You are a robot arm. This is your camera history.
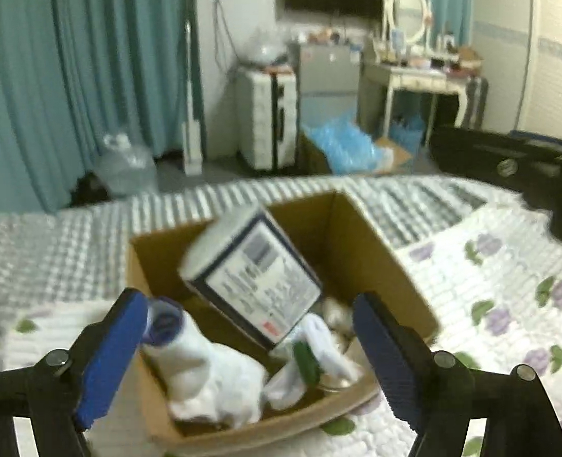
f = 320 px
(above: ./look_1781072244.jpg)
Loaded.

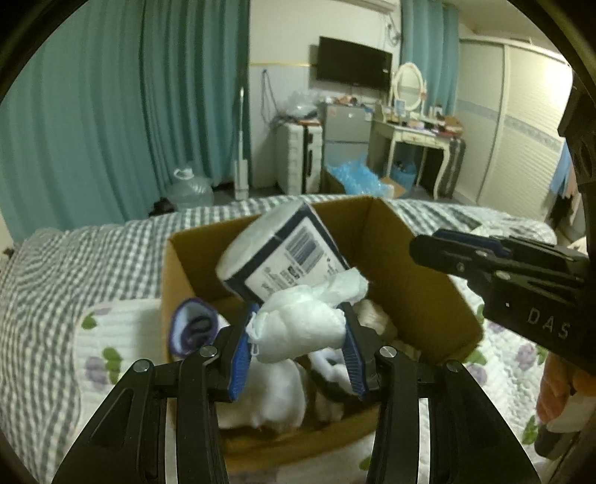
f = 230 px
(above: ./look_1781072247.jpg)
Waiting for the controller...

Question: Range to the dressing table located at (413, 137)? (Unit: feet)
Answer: 5.3 ft.

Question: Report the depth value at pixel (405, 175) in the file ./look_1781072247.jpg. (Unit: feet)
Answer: 5.9 ft.

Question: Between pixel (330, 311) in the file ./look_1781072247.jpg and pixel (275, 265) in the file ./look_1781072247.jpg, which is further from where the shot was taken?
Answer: Pixel (275, 265) in the file ./look_1781072247.jpg.

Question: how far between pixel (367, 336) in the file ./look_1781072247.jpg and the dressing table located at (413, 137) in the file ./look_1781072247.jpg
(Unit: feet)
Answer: 6.8 ft.

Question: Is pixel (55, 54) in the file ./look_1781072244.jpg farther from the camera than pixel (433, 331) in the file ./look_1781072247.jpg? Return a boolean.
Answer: True

